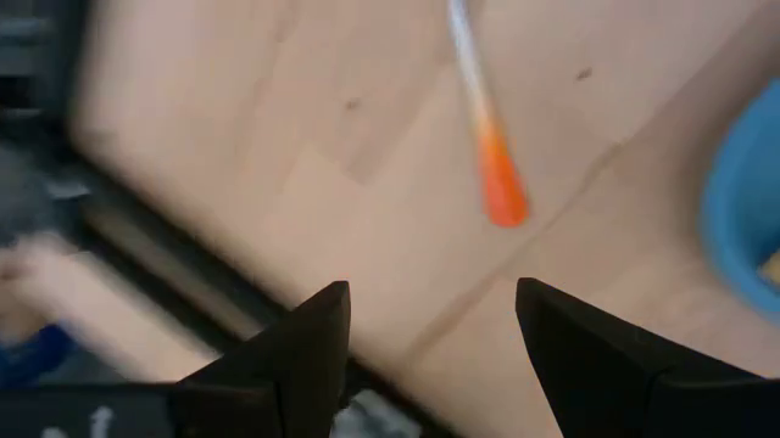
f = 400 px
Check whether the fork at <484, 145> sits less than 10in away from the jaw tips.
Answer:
Yep.
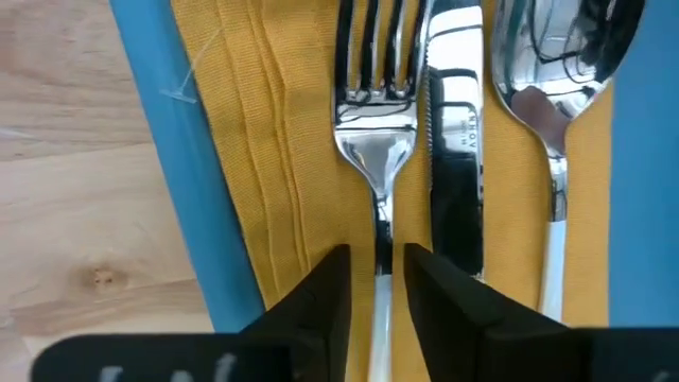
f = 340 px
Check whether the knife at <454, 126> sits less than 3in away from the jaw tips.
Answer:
Yep.
